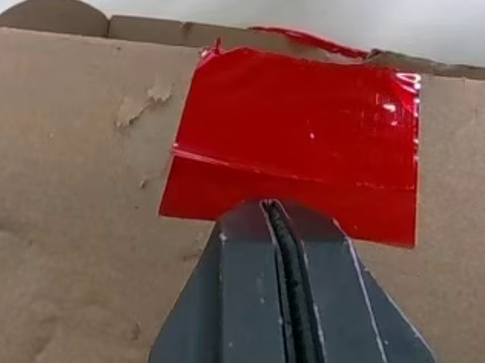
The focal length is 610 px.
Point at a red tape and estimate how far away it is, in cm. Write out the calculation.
Position in the image: (300, 141)
Endpoints: (182, 117), (418, 147)
Size in the image = √((418 − 182)² + (147 − 117)²) = 238 px
Actual size ≈ 4.6 cm
Depth = focal length × actual size ÷ size in the image = 610 × 4.6 ÷ 238 = 11.8 cm
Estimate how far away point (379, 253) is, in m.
0.10
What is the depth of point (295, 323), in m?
0.07
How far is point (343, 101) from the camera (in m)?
0.12
